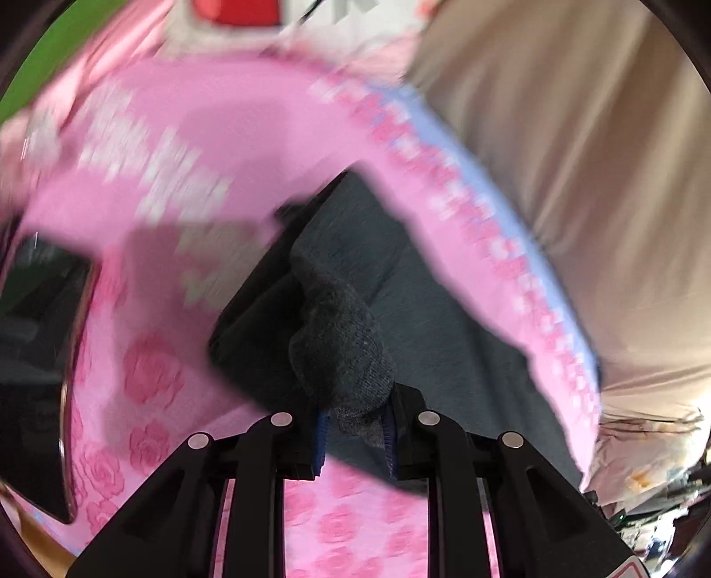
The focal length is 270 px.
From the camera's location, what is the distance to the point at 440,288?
25.1 centimetres

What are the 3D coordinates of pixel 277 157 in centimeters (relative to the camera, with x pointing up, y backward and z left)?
(11.0, -18.8, 6.2)

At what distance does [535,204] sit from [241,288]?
1.641ft

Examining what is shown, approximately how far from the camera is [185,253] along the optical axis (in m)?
0.133

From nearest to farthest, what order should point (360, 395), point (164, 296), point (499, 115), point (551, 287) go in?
point (360, 395) → point (164, 296) → point (499, 115) → point (551, 287)

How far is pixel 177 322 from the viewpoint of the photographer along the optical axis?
122mm

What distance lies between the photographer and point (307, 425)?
0.247ft

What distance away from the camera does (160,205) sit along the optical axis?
0.129 meters

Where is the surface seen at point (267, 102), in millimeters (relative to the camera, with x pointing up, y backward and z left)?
(181, -198, 83)

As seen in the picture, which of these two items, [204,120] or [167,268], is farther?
[204,120]

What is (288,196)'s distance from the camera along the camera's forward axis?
0.184 m

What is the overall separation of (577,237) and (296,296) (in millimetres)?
507

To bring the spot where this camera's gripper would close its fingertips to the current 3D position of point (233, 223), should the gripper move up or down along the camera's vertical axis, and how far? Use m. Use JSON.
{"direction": "up", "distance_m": 0.081}

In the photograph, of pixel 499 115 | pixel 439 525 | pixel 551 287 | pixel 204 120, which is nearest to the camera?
pixel 439 525

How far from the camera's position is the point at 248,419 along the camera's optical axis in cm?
12.9

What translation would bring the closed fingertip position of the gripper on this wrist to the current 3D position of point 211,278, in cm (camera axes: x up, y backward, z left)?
(4.6, -0.8, 8.2)

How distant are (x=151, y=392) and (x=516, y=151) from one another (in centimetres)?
53.2

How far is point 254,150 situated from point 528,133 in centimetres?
40.0

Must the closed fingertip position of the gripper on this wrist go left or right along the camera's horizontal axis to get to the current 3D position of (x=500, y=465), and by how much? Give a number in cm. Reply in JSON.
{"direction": "right", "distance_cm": 3.9}

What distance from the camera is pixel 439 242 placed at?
27.4 cm

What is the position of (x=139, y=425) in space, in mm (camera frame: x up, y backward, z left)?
(-63, -93, 108)

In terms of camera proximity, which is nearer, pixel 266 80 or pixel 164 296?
pixel 164 296

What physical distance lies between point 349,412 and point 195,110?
0.789ft

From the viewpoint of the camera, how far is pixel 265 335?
0.132m

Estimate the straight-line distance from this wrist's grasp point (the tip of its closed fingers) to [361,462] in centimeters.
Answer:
7.7

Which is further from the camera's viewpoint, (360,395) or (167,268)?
(167,268)
